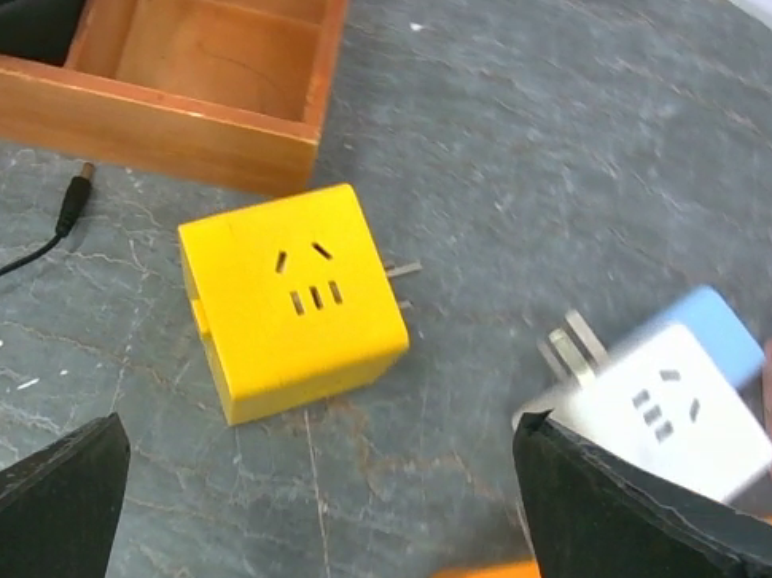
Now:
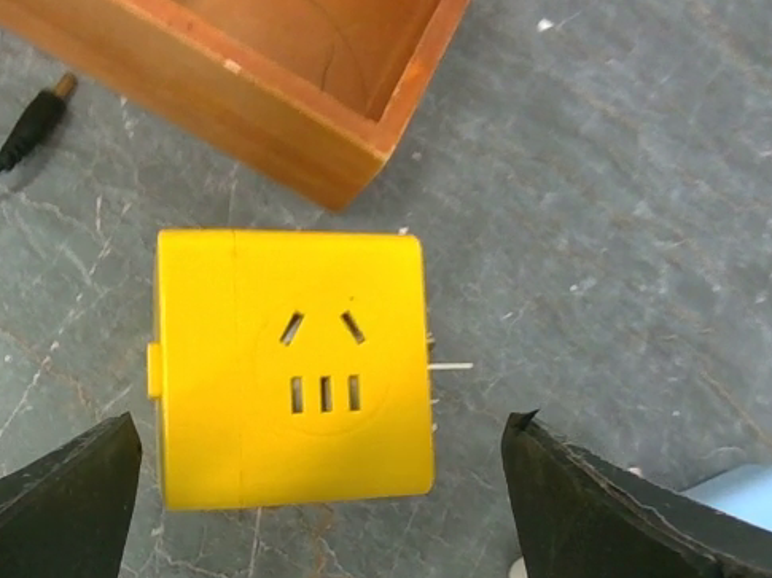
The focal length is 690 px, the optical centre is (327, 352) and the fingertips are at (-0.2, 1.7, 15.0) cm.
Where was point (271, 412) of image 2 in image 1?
[283, 318]
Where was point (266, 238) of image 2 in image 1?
[247, 211]
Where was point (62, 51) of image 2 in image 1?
[78, 148]
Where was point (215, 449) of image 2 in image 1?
[254, 352]
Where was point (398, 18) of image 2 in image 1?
[304, 56]
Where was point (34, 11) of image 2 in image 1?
[54, 125]
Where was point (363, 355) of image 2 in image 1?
[334, 267]
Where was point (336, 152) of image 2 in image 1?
[280, 150]
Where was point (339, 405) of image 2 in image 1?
[328, 302]
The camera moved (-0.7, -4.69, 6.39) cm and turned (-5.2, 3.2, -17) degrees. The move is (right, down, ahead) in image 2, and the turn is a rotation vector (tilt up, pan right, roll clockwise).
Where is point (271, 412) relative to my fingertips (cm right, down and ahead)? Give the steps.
Same point in image 1: (283, 318)
Lens distortion: small
Without the rotation = (283, 318) rotated by (5.2, -3.2, 17) degrees = (265, 238)
Shift in y = 238 − 412 = -174 px
Pixels from centre = 238 − 352 = -114 px
Depth = (focal length × move down − pixels from centre × move ahead) / shift = (690 × (-4.69) − (-114) × 6.39) / (-174) = (-3236.1 − (-728.46)) / (-174) = -2507.64 / (-174) = 14.4 cm
Right of the camera = (x − centre x) × depth / focal length = (271 − 327) × 14.4 / 690 = -1.2 cm
Down from the camera = (y − centre y) × depth / focal length = (412 − 352) × 14.4 / 690 = 1.3 cm
From the fingertips = (right, down, depth) − fingertips = (-1.2, 1.3, 14.4) − (-0.2, 1.7, 15.0) = (-1.0, -0.4, -0.6) cm
Is that point where the fingertips would close? yes
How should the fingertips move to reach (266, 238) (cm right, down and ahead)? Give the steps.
Same point in image 1: (247, 211)
Lens distortion: small
Without the rotation = (247, 211) rotated by (5.2, -3.2, 17) degrees = (261, 120)
Shift in y = 120 − 238 = -118 px
Pixels from centre = 120 − 352 = -232 px
Depth = (focal length × move down − pixels from centre × move ahead) / shift = (690 × (-4.69) − (-232) × 6.39) / (-118) = (-3236.1 − (-1482.48)) / (-118) = -1753.62 / (-118) = 14.9 cm
Right of the camera = (x − centre x) × depth / focal length = (266 − 327) × 14.9 / 690 = -1.3 cm
Down from the camera = (y − centre y) × depth / focal length = (238 − 352) × 14.9 / 690 = -2.5 cm
From the fingertips = (right, down, depth) − fingertips = (-1.3, -2.5, 14.9) − (-0.2, 1.7, 15.0) = (-1.1, -4.2, -0.1) cm
Is that point where the fingertips would close? no
